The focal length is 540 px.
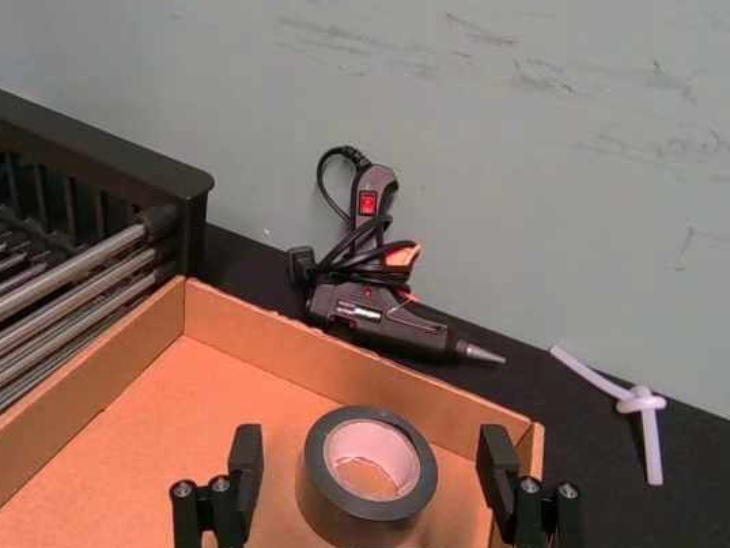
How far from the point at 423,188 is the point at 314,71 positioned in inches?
3.91

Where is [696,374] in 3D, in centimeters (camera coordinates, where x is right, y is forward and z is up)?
(21.1, 34.1, -6.4)

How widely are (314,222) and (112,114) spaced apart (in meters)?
0.181

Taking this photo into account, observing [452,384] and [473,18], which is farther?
[452,384]

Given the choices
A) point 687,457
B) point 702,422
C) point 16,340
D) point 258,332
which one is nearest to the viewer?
point 16,340

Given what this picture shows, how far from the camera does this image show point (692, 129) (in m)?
0.279

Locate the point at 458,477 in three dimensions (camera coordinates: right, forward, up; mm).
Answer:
(47, 267, -102)

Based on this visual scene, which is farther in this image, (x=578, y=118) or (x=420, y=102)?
(x=420, y=102)

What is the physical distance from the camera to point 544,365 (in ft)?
1.166

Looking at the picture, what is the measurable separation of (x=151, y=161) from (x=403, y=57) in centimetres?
15.3

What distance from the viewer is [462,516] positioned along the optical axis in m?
0.248

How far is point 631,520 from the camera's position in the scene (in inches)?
10.53

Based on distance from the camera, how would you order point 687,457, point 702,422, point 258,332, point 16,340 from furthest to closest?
1. point 702,422
2. point 687,457
3. point 258,332
4. point 16,340

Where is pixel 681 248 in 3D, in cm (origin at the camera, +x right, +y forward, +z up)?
(18.0, 30.7, 1.5)

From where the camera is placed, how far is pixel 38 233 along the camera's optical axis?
0.326 m

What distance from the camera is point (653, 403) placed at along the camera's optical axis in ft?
1.028

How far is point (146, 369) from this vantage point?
0.280 metres

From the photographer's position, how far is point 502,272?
351mm

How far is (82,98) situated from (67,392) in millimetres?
278

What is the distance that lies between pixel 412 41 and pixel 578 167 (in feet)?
0.388

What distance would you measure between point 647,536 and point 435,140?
0.239 meters

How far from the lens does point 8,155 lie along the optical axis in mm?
307

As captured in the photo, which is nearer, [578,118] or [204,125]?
[578,118]
